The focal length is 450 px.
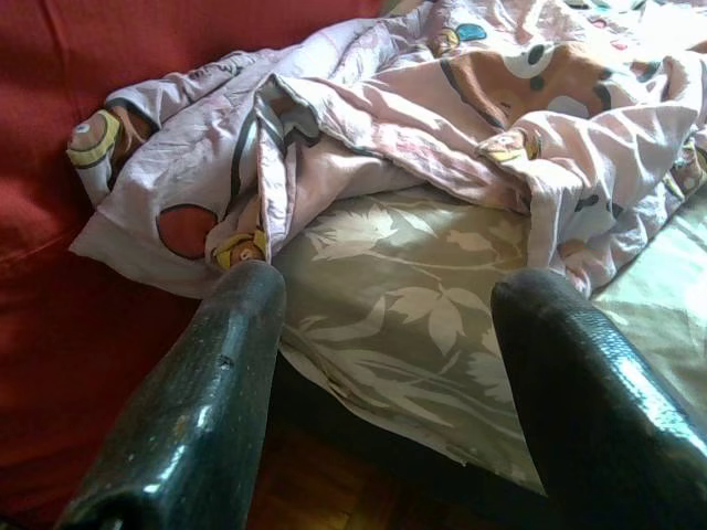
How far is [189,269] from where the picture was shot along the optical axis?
47.8cm

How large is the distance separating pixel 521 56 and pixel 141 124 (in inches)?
16.44

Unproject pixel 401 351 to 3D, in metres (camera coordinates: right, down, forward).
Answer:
(0.043, 0.086, 0.439)

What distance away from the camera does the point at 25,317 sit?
0.44 metres

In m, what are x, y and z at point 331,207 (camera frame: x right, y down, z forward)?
(-0.028, -0.061, 0.462)

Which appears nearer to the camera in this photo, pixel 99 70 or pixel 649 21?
pixel 99 70

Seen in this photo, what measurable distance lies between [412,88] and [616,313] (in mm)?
327

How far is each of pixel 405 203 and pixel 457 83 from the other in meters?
0.16

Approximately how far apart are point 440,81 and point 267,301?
0.49 m

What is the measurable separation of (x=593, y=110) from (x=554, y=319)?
469 millimetres

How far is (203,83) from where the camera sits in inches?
19.62

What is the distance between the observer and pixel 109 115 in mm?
431

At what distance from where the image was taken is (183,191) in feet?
1.45

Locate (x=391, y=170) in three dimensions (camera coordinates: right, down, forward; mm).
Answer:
(34, -98, 455)

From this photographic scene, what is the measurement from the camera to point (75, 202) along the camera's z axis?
0.44 m

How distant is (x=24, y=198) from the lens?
395 millimetres

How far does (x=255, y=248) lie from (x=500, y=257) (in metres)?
0.23

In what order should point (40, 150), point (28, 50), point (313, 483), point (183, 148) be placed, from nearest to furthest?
point (28, 50)
point (40, 150)
point (183, 148)
point (313, 483)

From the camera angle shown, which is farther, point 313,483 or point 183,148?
point 313,483

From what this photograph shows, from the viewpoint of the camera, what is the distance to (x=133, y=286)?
508 millimetres

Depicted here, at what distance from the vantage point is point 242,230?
430 millimetres

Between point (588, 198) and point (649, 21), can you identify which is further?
point (649, 21)

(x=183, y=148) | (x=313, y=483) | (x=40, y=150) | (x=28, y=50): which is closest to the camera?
(x=28, y=50)
